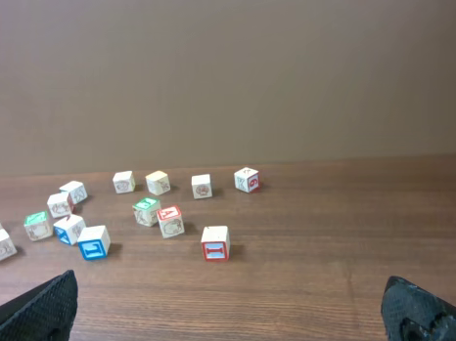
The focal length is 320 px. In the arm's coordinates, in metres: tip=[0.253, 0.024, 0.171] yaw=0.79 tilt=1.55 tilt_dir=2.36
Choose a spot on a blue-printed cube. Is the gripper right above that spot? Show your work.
Blue-printed cube: pixel (70, 225)
Spot straight below the gripper: below the picture
Error right in the picture: about -0.240 m
Error up in the picture: about 0.292 m
Picture right, in the arm's axes = (cos(yaw), sin(yaw)) = (cos(0.79), sin(0.79)) = (0.704, 0.710)
Picture up, in the arm's axes = (-sin(yaw), cos(yaw)) = (-0.710, 0.704)
Move = error right * picture right + error up * picture up = -0.240 * (0.704, 0.710) + 0.292 * (-0.710, 0.704) = (-0.376, 0.035) m
Target = tip + move = (0.253, 0.024) + (-0.376, 0.035) = (-0.123, 0.059) m
Length of the move = sqrt((-0.376)^2 + 0.035^2) = 0.378 m
Lined up (within 0.02 m)? 0.378 >= 0.02, so no
